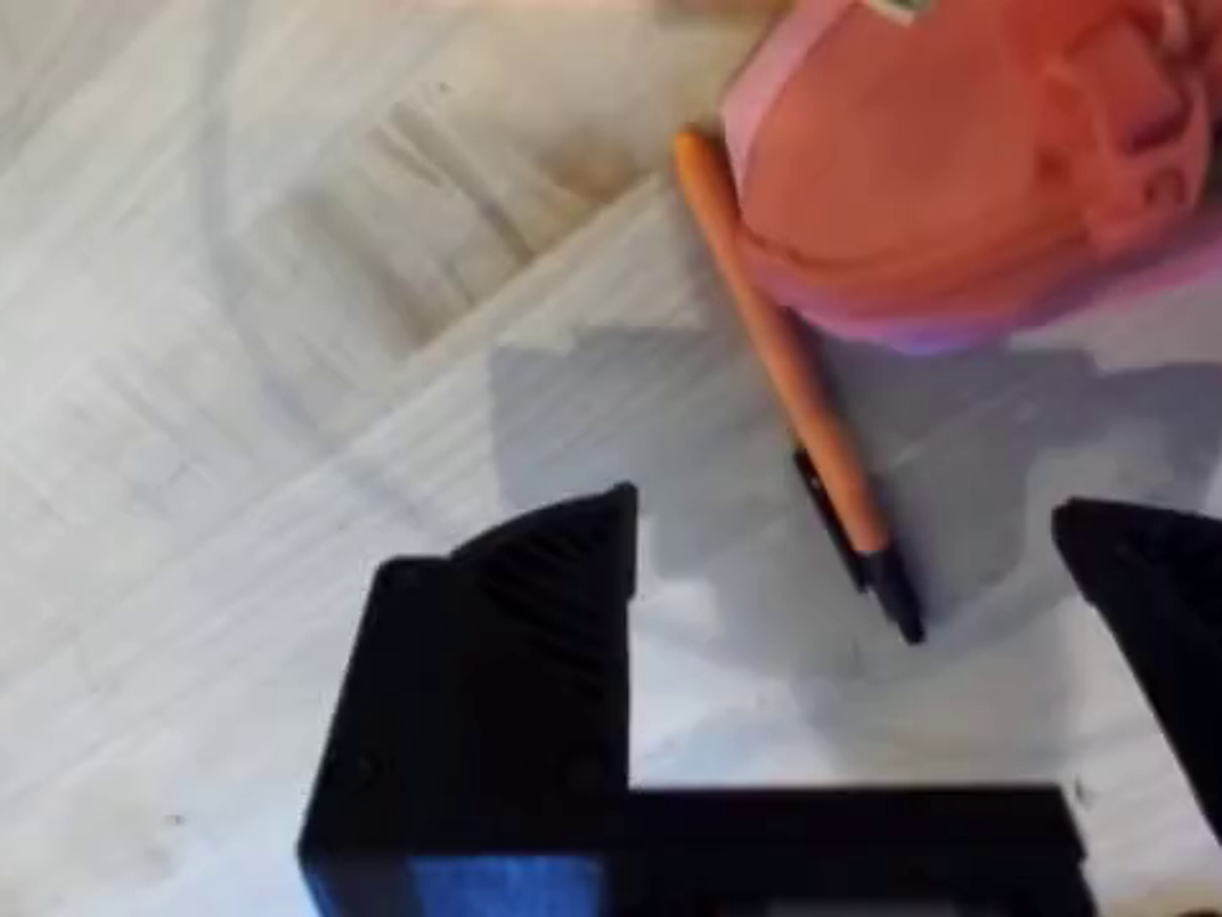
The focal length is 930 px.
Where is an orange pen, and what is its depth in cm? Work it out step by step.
Location: (798, 421)
Edge pixels: (684, 132), (909, 642)
Size in pixels = √((909 − 684)² + (642 − 132)²) = 557 px
True size ≈ 14.6 cm
Depth = focal length × true size ÷ size in pixels = 930 × 14.6 ÷ 557 = 24.4 cm
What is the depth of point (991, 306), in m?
0.139
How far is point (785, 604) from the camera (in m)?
0.260
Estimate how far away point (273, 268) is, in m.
0.230
